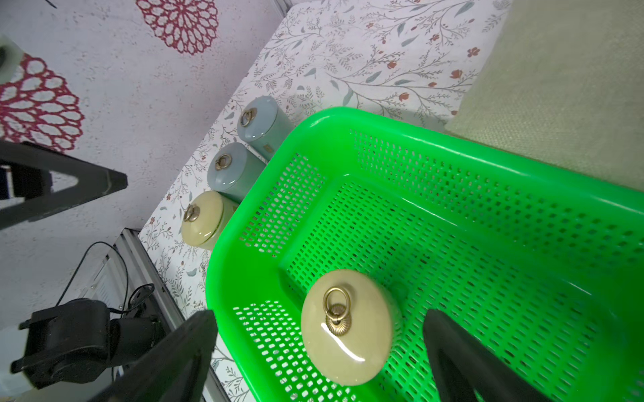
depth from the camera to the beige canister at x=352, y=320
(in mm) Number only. 180
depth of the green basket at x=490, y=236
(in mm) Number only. 238
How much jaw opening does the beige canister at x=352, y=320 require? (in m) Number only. 0.077
